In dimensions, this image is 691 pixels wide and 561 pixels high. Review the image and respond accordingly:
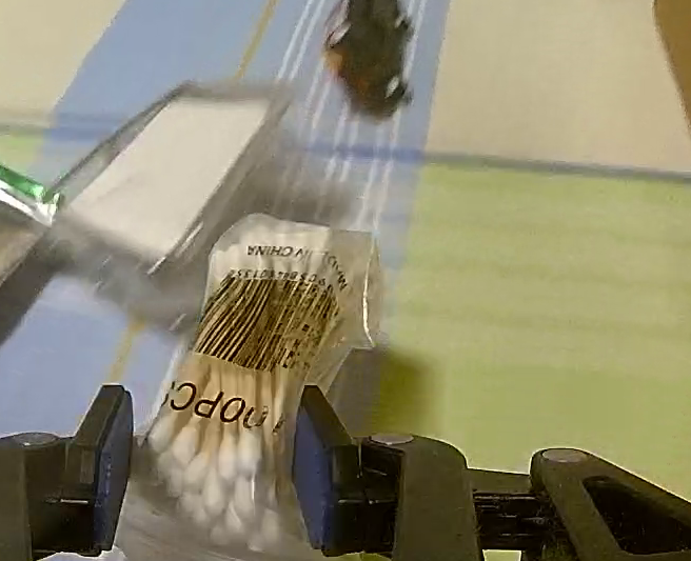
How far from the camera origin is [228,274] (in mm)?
159

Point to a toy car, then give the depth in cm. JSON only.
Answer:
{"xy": [371, 51], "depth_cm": 27.8}

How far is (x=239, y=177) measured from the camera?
218mm

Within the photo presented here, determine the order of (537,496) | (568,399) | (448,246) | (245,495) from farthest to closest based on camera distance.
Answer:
(448,246)
(568,399)
(245,495)
(537,496)

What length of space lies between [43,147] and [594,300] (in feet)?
0.676

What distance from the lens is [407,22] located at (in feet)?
1.016

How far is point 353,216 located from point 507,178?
55 millimetres

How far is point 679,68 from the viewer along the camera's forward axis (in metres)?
0.279

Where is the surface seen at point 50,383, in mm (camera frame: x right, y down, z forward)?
(-87, 32, 224)

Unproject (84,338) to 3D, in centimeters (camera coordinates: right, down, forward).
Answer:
(-7.9, 1.9, 23.3)

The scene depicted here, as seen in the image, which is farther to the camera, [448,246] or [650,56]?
[650,56]

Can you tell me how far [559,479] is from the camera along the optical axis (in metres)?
0.088

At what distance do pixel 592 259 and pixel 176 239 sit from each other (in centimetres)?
12.8

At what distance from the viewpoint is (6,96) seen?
0.998 feet

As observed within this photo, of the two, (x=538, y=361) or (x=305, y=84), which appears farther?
(x=305, y=84)

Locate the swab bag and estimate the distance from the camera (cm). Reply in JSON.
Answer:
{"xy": [265, 373], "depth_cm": 14.3}

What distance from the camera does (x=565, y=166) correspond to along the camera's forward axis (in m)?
0.265

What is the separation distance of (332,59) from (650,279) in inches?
5.15

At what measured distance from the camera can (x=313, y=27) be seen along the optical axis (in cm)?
31.7
